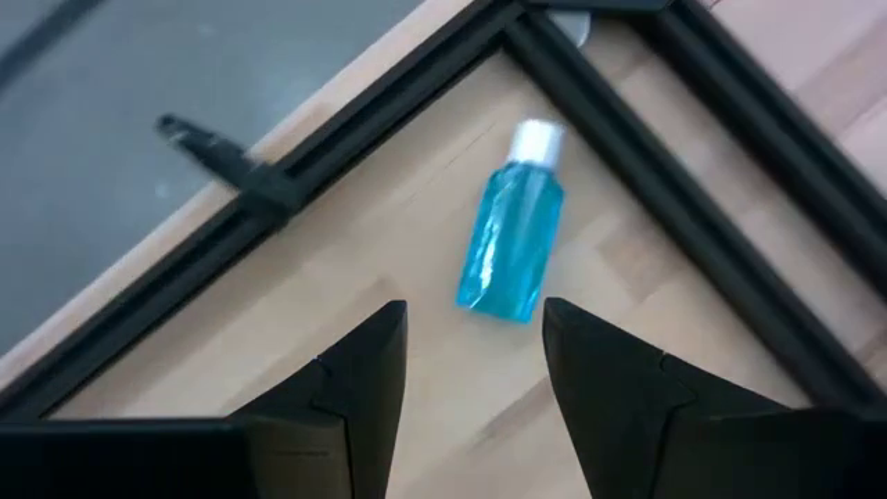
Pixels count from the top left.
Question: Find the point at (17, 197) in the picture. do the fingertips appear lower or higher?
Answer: The fingertips are lower in the picture.

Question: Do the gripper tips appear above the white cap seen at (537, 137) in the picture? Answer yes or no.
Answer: No.

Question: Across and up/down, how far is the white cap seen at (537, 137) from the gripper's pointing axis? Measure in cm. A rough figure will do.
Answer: Shift 3 centimetres to the right and 3 centimetres up.

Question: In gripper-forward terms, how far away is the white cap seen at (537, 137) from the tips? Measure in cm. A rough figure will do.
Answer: Something like 12 centimetres.

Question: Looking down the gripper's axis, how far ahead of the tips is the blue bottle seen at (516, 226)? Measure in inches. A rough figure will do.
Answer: That'd be 4 inches.

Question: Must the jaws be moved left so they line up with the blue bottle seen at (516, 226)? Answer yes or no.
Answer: no

